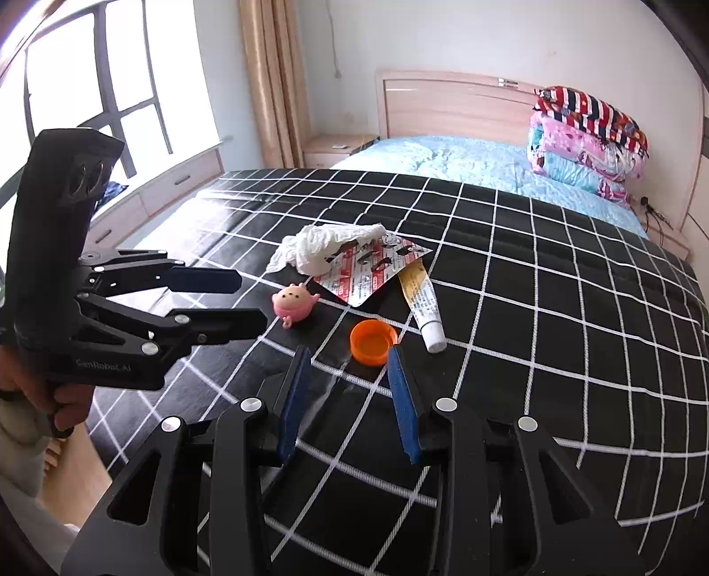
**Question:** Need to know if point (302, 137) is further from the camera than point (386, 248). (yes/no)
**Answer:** Yes

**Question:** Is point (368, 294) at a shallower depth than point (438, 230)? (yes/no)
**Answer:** Yes

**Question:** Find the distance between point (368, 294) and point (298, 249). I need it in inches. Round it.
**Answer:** 3 inches

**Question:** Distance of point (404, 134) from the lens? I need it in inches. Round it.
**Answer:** 65 inches

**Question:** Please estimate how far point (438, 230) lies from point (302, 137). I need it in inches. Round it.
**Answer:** 72 inches

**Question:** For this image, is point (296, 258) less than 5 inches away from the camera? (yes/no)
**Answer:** No

